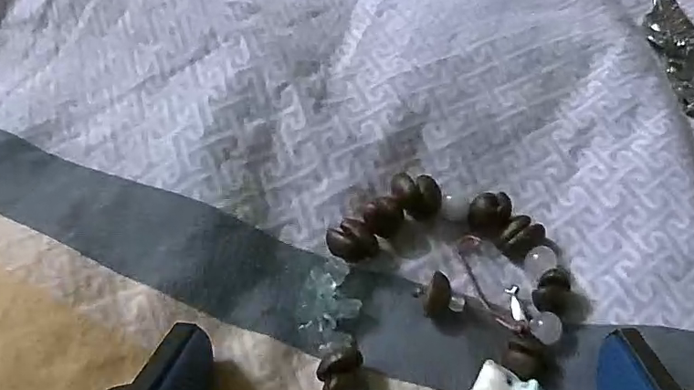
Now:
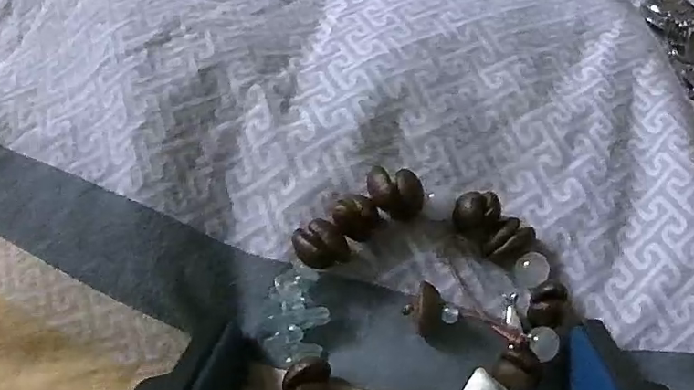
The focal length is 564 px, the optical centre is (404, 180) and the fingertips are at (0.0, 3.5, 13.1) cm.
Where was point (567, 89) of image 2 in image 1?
[573, 105]
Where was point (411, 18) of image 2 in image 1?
[431, 39]
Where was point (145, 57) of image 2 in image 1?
[188, 73]
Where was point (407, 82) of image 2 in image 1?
[429, 98]
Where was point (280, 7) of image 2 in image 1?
[308, 20]
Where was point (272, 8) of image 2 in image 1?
[301, 20]
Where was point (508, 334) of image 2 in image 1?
[511, 325]
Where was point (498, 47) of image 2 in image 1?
[509, 68]
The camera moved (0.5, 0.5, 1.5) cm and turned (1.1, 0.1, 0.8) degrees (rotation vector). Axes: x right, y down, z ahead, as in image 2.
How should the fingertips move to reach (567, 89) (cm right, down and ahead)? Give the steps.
In image 1: (573, 105)
Lens distortion: small
With the camera's turn undone = (573, 105) rotated by (-1.1, -0.1, -0.8) degrees = (571, 114)
Parallax in y = 114 - 89 = 25 px
Pixels from centre = 114 - 180 = -66 px
Depth = (focal length * move down - pixels from centre * move ahead) / parallax = (564 * 0.5 - (-66) * 1.5) / 25 = (282 - (-99)) / 25 = 381 / 25 = 15.2 cm
Right of the camera: about 4.6 cm
Down from the camera: about -2.5 cm
From the fingertips = (right, down, depth) - fingertips = (4.6, -2.5, 15.2) - (0.0, 3.5, 13.1) = (4.6, -6.0, 2.1) cm
If I closed now, would that point be between the fingertips? no
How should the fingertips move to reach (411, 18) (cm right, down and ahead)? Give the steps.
In image 1: (431, 39)
Lens distortion: small
With the camera's turn undone = (431, 39) rotated by (-1.1, -0.1, -0.8) degrees = (428, 50)
Parallax in y = 50 - 18 = 32 px
Pixels from centre = 50 - 180 = -130 px
Depth = (focal length * move down - pixels from centre * move ahead) / parallax = (564 * 0.5 - (-130) * 1.5) / 32 = (282 - (-195)) / 32 = 477 / 32 = 14.9 cm
Right of the camera = (x - centre x) * depth / focal length = (411 - 404) * 14.9 / 564 = 0.2 cm
Down from the camera = (y - centre y) * depth / focal length = (18 - 180) * 14.9 / 564 = -4.3 cm
From the fingertips = (right, down, depth) - fingertips = (0.2, -4.3, 14.9) - (0.0, 3.5, 13.1) = (0.2, -7.8, 1.8) cm
If I closed now, would that point be between the fingertips? no
